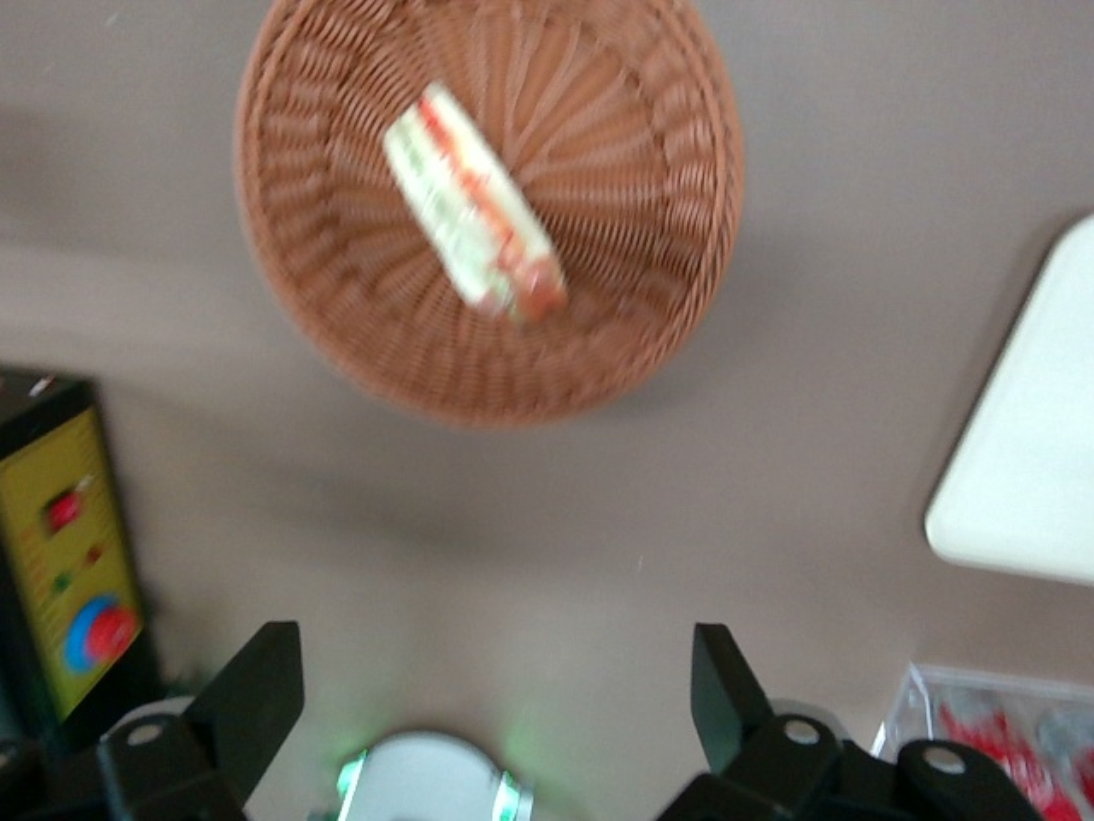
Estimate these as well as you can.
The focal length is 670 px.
the sandwich seen at (470, 204), width
A) 0.032 meters
B) 0.053 meters
C) 0.089 meters

B

Range to the sandwich seen at (470, 204)?
A) 0.344 meters
B) 0.183 meters

A

How far is the tray seen at (1026, 462) from where the picture was taken?
A) 0.118 meters
B) 0.240 meters
C) 0.989 meters
D) 0.488 meters

D

What's the straight distance from the sandwich seen at (470, 204) over to the tray seen at (1026, 462)?
A) 0.443 meters
B) 0.155 meters
C) 0.262 meters
D) 0.748 meters

A

